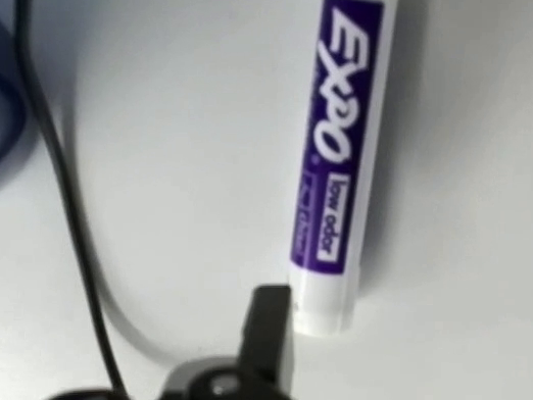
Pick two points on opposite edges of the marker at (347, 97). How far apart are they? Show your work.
Real size: about 1.7 cm
Endpoints: (311, 93), (382, 102)
Apparent size = sqrt((382 - 311)^2 + (102 - 93)^2) = 72 px
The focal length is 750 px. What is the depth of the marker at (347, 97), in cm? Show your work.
Depth = focal length * real size / apparent size = 750 * 1.7 / 72 = 17.7 cm
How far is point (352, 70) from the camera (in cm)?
17.1
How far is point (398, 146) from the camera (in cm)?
19.3
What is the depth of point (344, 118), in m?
0.173
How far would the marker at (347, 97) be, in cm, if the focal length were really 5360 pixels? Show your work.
Depth = focal length * real size / apparent size = 5360 * 1.7 / 72 = 126.6 cm
